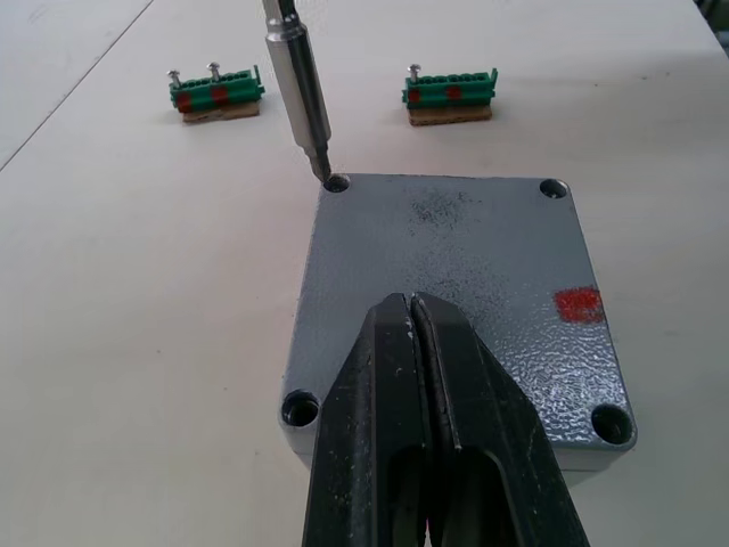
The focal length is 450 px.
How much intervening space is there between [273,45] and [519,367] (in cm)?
9.4

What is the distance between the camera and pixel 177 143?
0.233 meters

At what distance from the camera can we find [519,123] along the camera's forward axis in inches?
9.03

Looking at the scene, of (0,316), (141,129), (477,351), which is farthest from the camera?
(141,129)

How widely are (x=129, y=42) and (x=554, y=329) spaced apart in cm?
33.2

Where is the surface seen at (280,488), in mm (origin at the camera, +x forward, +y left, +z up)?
(128, 24, -62)

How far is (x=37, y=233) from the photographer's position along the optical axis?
0.652ft

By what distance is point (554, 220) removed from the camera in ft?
0.430

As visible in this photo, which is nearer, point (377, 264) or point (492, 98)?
point (377, 264)

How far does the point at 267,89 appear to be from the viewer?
25.9cm

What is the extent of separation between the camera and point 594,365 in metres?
0.101

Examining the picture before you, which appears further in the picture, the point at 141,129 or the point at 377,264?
the point at 141,129

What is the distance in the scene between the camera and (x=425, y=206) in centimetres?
13.4

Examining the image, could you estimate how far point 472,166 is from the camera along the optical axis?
211 mm

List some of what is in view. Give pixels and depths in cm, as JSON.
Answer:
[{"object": "box", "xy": [484, 268], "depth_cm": 11.9}]

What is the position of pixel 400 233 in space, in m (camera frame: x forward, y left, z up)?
(0.128, -0.010, 0.011)

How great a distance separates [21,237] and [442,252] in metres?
0.190

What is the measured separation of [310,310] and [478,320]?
0.136 feet
